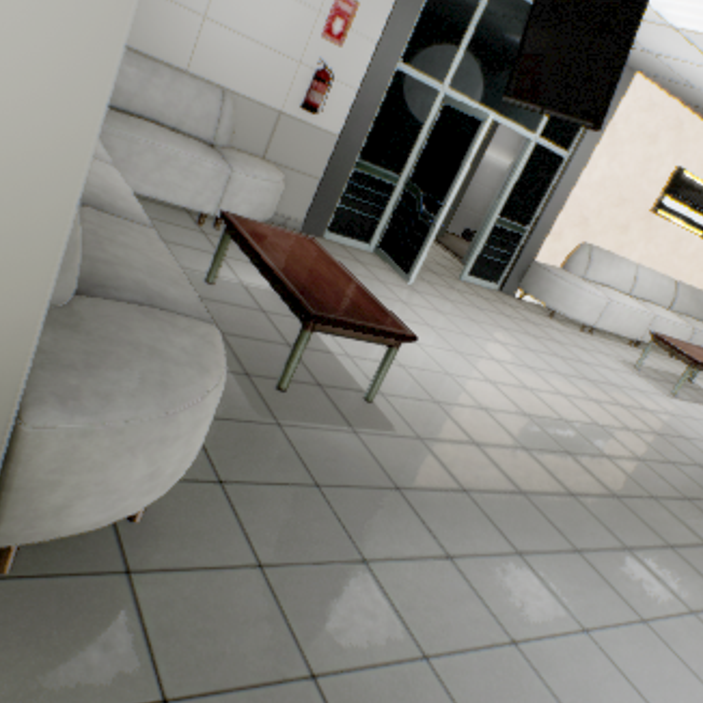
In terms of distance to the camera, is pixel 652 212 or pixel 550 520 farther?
pixel 652 212

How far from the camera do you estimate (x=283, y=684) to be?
2185 mm

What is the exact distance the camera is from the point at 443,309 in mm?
7399

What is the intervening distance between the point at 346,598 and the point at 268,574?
32cm

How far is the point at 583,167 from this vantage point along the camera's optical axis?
9.13 m

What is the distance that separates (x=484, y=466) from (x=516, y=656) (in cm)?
159

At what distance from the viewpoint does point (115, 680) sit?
6.47ft

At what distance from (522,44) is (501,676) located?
14.3ft

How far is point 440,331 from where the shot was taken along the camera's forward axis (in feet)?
21.7

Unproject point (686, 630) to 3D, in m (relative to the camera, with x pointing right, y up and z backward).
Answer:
(1.76, -1.46, -3.50)

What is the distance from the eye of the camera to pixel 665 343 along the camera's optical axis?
861 cm

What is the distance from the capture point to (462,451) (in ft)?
14.2

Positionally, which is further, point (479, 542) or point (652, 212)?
point (652, 212)

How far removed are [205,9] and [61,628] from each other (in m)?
5.71

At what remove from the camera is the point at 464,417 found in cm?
487

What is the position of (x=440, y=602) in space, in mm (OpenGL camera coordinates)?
(383, -1058, -2876)

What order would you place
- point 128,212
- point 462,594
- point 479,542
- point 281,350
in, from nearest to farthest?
point 462,594 < point 479,542 < point 128,212 < point 281,350

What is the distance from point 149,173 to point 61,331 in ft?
12.8

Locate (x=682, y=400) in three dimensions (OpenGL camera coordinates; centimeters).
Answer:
(420, -61, -850)

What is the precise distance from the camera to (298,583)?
263 centimetres

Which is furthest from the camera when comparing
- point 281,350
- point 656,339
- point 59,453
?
point 656,339

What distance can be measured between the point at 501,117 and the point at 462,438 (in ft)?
16.9

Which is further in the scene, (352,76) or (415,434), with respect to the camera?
(352,76)
